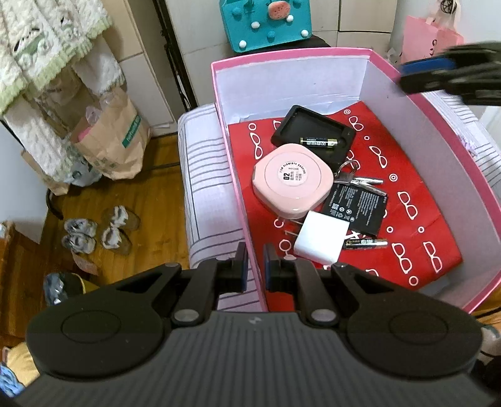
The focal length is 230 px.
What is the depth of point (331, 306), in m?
0.063
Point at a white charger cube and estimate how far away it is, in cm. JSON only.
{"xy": [320, 239], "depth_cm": 19.7}
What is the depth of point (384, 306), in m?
0.057
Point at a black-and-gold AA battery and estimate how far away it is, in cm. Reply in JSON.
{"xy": [319, 142], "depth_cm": 25.3}
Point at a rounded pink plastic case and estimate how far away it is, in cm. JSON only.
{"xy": [292, 185], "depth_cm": 22.4}
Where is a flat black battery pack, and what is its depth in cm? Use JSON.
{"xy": [357, 209], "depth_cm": 21.6}
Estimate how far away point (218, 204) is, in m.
0.252
